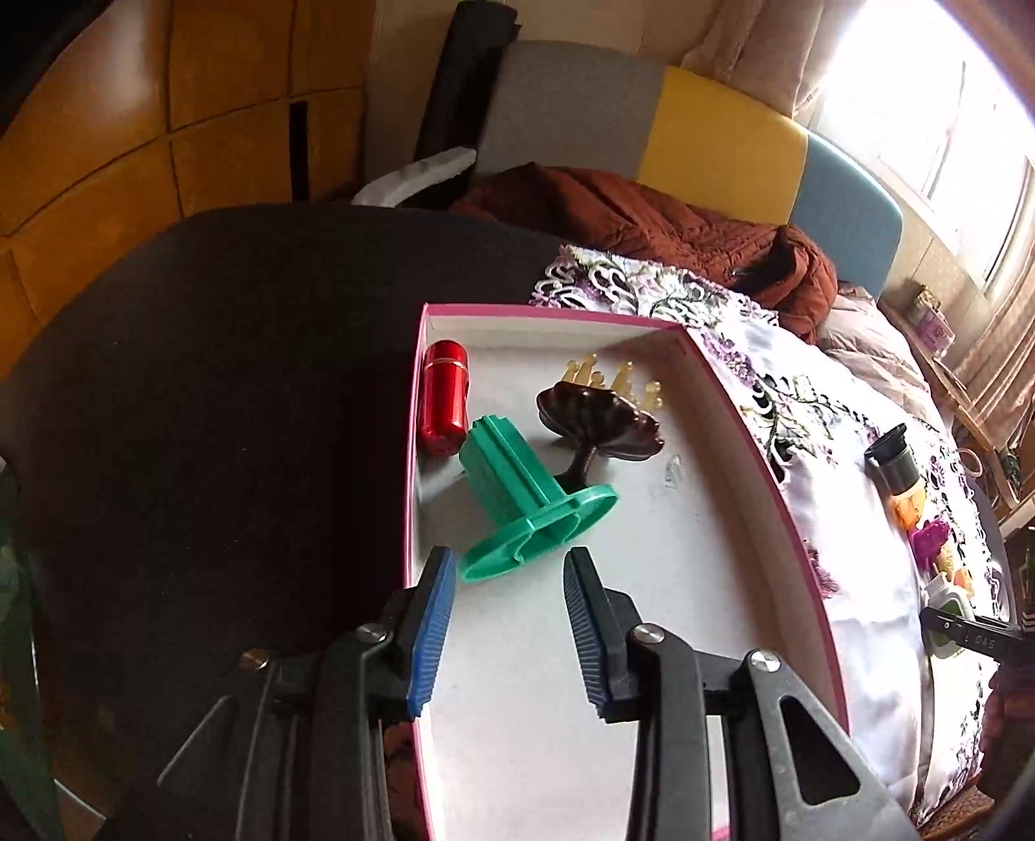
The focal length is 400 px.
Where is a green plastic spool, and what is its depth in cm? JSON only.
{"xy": [530, 504], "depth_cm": 15.3}
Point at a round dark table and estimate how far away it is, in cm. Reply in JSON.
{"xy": [226, 388], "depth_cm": 21.6}
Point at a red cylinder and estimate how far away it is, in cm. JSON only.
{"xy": [446, 404], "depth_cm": 19.7}
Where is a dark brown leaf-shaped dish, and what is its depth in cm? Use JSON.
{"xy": [598, 420], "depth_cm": 16.8}
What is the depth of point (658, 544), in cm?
18.8
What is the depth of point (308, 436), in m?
0.204
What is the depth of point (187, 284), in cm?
28.9
